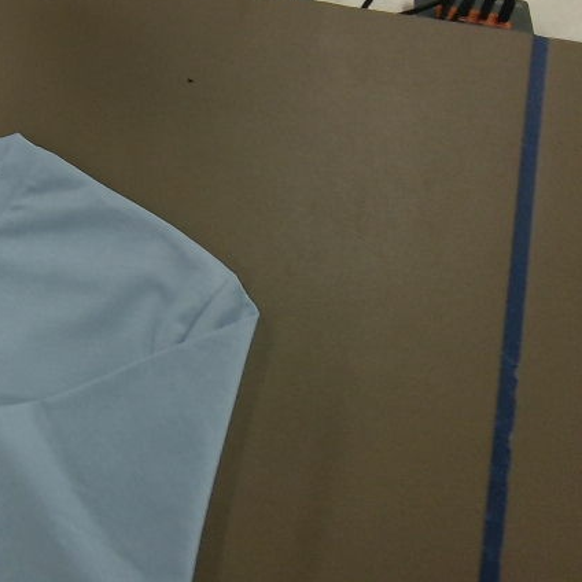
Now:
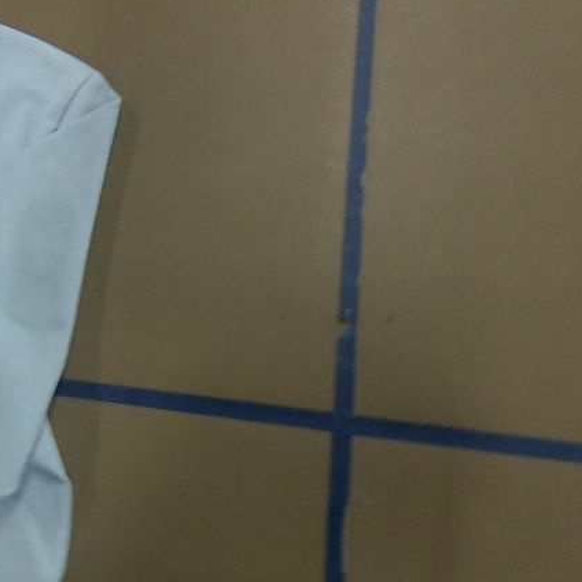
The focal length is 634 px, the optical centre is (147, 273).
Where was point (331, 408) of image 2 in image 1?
out of view
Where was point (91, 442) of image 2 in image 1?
out of view
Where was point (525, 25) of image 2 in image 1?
out of view
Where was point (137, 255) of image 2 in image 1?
[268, 499]
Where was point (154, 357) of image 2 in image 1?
out of view
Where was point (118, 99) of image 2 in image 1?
[256, 314]
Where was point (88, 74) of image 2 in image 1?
[225, 278]
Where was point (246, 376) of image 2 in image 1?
out of view
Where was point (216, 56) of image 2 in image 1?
[360, 279]
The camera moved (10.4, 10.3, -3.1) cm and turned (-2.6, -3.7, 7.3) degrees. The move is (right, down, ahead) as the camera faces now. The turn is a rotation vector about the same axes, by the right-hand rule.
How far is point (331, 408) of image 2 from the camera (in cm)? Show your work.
Match in image 1: out of view, so can't triangulate
Depth by eye ≈ 32.5 cm
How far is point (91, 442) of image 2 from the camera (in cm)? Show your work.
Match in image 1: out of view, so can't triangulate
Depth by eye ≈ 33.9 cm
